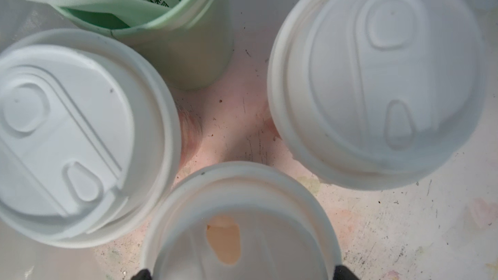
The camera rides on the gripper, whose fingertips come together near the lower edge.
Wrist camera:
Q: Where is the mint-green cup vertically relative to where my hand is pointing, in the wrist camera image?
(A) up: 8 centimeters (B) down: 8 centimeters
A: A
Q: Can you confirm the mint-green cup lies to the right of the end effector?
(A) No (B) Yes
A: A
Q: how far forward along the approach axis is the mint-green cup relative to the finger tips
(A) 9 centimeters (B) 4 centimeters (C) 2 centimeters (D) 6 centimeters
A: A
